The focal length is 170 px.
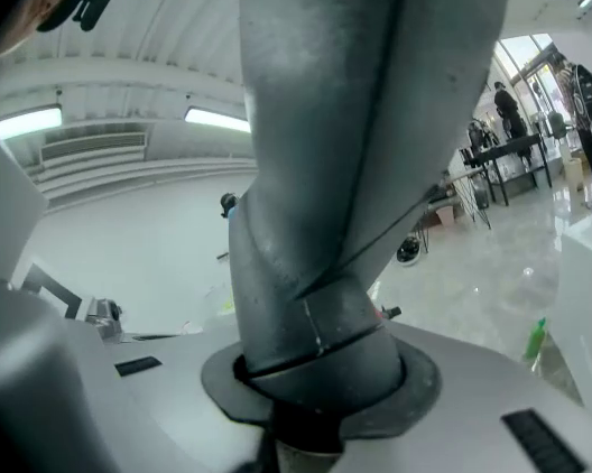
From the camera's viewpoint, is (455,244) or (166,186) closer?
(455,244)

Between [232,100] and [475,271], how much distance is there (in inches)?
133.32

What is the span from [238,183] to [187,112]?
6.911ft

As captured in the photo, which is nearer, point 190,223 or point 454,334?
point 454,334

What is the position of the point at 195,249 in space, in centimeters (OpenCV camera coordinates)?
(-161.7, 21.3, 260.9)

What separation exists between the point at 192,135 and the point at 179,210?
119.2 centimetres

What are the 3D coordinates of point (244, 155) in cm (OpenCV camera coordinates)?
(-117.7, -179.1, 356.2)

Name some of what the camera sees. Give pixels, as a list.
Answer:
- dark grey plastic nozzle (343,165)

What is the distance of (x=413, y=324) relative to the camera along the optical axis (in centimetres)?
99.4

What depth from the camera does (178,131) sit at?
2038 millimetres

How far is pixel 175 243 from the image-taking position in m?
2.402

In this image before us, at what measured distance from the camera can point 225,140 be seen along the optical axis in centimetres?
282.2

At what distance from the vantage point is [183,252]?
8.054ft

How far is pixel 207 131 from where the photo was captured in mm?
2368

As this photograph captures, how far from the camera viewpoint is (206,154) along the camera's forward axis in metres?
2.887

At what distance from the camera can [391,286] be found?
5.189ft

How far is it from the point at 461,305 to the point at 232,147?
4050 millimetres

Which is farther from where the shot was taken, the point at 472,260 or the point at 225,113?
the point at 225,113
